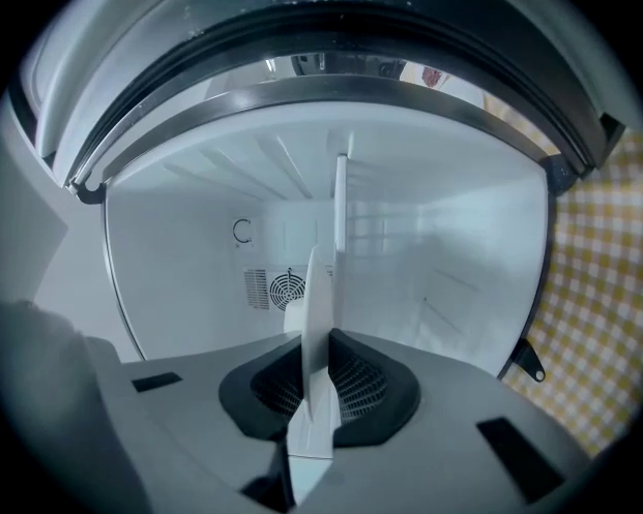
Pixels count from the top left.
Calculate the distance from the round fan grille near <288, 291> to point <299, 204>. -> 16.1 centimeters.
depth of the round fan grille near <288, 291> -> 29.1 centimeters.
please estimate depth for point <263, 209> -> 26.9 centimeters.
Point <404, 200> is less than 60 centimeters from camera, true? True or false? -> True.
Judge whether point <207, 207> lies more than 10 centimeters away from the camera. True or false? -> True.
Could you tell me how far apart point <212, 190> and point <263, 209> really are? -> 11.3 centimeters.
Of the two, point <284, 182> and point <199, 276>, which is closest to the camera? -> Point <284, 182>.
